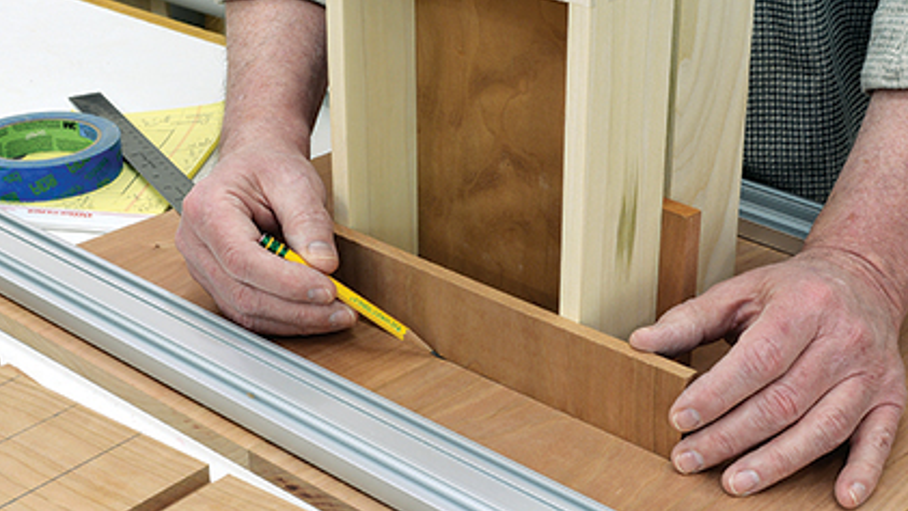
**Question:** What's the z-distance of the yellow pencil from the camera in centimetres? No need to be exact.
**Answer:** Measured from the camera, the yellow pencil is 100 cm away.

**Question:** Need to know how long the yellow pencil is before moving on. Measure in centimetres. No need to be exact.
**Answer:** The longest measurement of the yellow pencil is around 13 cm.

